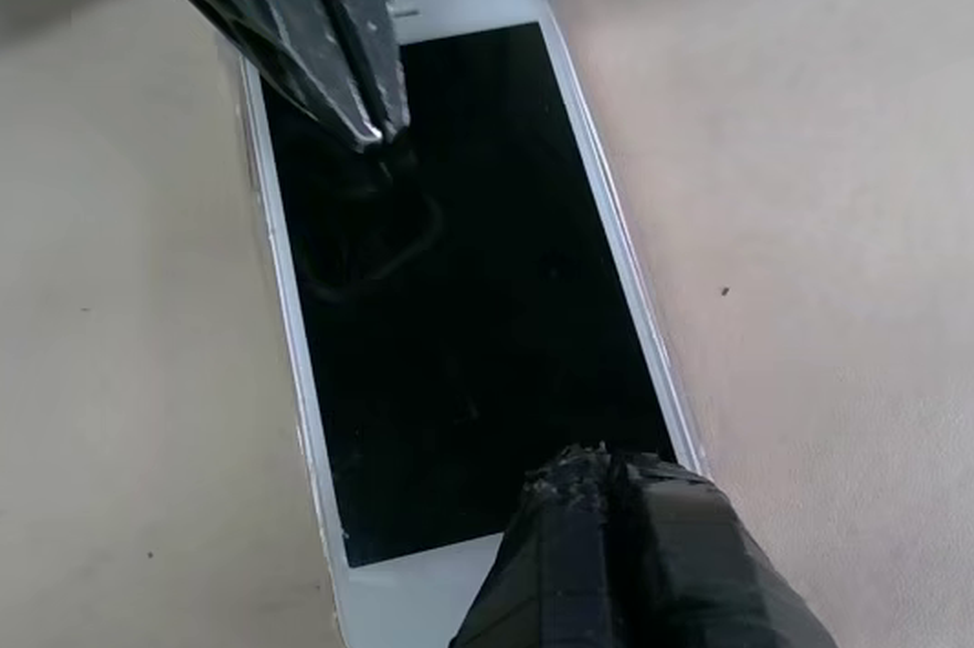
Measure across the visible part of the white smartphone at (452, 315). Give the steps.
Physical size ~ 6.0 cm
Edges: (292, 369), (632, 256)
Apparent size = sqrt((632 - 292)**2 + (369 - 256)**2) = 358 px
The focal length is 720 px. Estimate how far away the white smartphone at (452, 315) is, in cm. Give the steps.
Depth = focal length * physical size / apparent size = 720 * 6.0 / 358 = 12.1 cm
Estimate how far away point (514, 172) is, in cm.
12.8
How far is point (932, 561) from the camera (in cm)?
11.8
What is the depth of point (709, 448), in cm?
12.3
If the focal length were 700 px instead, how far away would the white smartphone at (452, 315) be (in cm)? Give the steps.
Depth = focal length * physical size / apparent size = 700 * 6.0 / 358 = 11.7 cm
